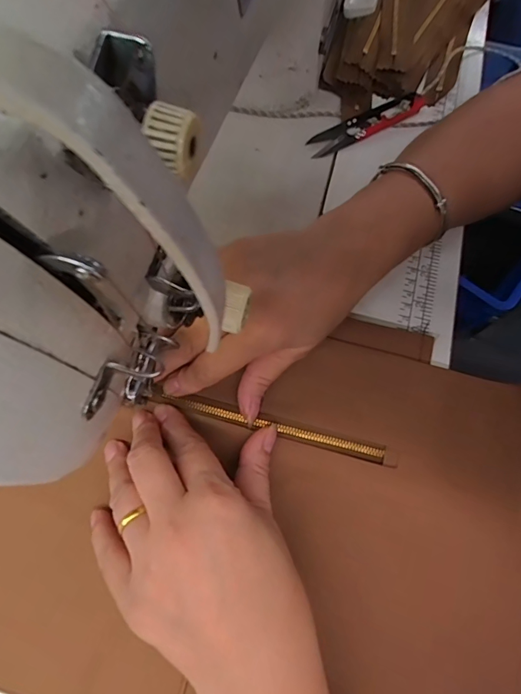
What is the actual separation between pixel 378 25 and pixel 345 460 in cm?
38.1

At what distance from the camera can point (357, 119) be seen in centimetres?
34.1

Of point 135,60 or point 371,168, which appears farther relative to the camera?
point 371,168

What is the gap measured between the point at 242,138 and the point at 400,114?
13.6cm

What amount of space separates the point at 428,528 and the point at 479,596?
0.142 feet

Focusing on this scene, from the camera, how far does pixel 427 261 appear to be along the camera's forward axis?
30.9 cm

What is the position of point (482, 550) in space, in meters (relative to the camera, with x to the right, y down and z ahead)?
(0.132, 0.120, 0.251)

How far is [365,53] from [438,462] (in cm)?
34.4

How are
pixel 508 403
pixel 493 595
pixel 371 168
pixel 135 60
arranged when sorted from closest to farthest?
1. pixel 135 60
2. pixel 493 595
3. pixel 508 403
4. pixel 371 168

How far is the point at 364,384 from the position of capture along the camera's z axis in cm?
28.1

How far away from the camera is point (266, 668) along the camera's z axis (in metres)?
0.191

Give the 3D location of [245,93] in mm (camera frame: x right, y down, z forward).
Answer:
(-12, -210, 334)

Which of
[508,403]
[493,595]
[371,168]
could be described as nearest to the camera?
[493,595]

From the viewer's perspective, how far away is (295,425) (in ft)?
0.900

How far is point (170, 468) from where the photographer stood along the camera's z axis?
0.231 m

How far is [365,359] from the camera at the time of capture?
0.934 feet

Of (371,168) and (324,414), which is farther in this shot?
(371,168)

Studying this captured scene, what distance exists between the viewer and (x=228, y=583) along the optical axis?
0.200m

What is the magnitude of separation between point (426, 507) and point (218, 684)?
5.72 inches

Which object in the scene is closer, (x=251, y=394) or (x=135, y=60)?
(x=135, y=60)

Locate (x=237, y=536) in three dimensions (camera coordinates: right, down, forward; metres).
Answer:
(-0.011, 0.090, 0.205)

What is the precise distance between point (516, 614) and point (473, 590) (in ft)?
0.080

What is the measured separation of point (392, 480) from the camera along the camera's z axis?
26.3cm
